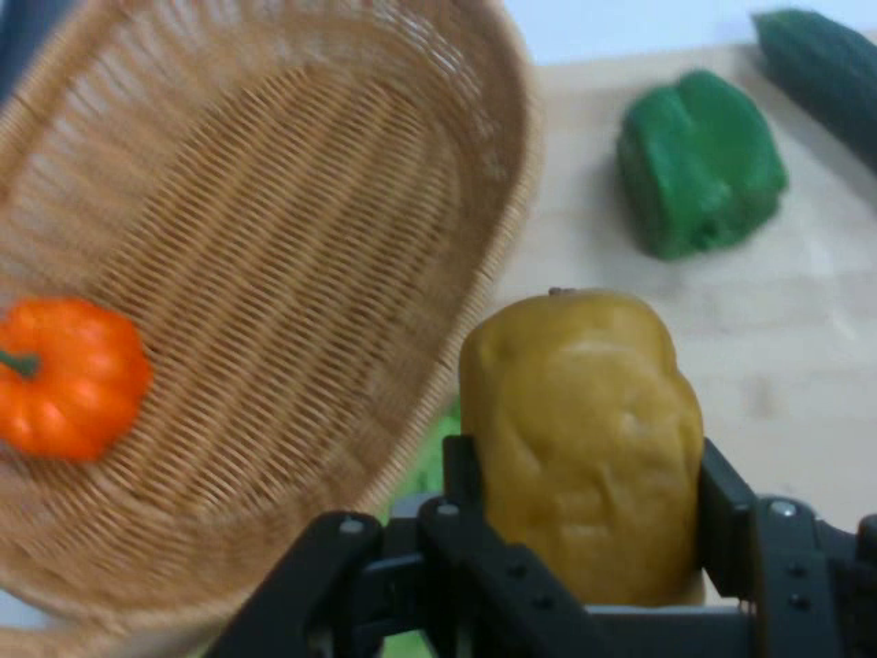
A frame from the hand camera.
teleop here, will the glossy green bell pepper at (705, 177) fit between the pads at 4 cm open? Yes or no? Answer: No
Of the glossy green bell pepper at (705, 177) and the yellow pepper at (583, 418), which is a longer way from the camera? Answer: The glossy green bell pepper
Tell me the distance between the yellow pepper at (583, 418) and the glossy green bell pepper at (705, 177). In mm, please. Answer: About 265 mm
